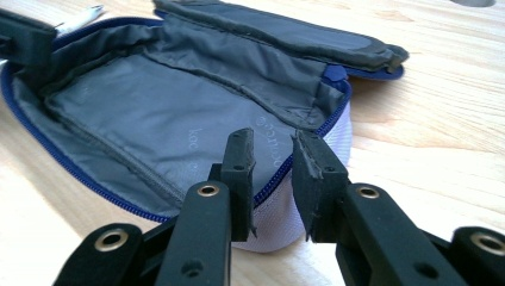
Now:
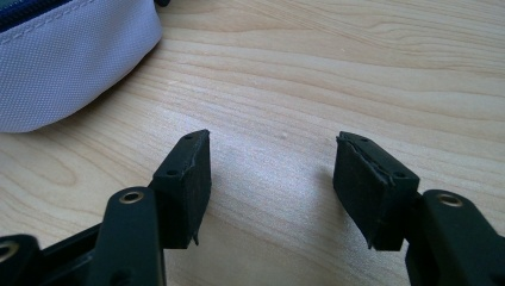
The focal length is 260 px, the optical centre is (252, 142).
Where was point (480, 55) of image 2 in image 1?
out of view
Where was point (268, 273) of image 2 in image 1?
out of view
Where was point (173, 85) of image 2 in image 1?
hidden
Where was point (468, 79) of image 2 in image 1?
out of view
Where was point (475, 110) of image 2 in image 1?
out of view
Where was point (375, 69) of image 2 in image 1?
out of view
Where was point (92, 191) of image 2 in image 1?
out of view
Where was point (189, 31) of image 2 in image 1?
[372, 141]
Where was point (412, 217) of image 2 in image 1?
on the gripper
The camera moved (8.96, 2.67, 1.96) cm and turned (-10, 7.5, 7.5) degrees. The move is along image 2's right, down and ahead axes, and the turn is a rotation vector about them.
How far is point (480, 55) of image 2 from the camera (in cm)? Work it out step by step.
Match in image 1: out of view, so can't triangulate
Depth ≈ 14.5 cm
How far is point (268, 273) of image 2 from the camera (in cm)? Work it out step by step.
Match in image 1: out of view, so can't triangulate
Depth ≈ 9.0 cm
